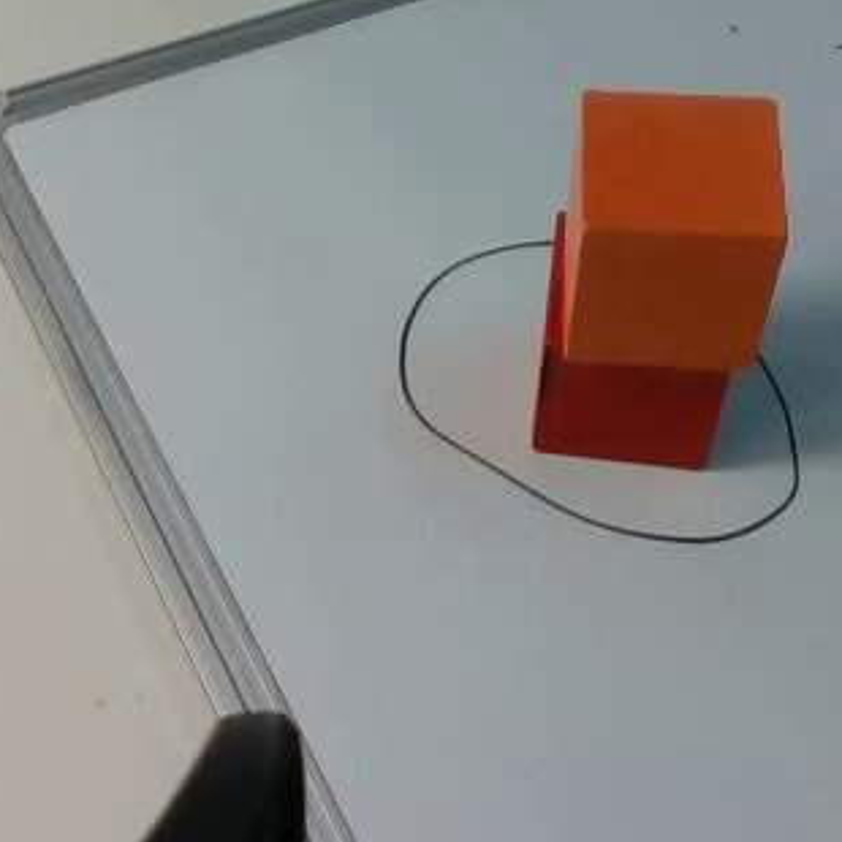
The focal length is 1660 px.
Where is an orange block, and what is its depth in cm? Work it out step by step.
Pixel: (677, 221)
Opposite edges: (669, 364), (683, 96)
Size in the image = √((683 - 669)² + (364 - 96)²) = 268 px
Real size ≈ 6.8 cm
Depth = focal length × real size / size in the image = 1660 × 6.8 / 268 = 42.1 cm
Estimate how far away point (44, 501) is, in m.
0.48
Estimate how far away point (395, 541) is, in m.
0.46
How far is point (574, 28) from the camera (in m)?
0.61
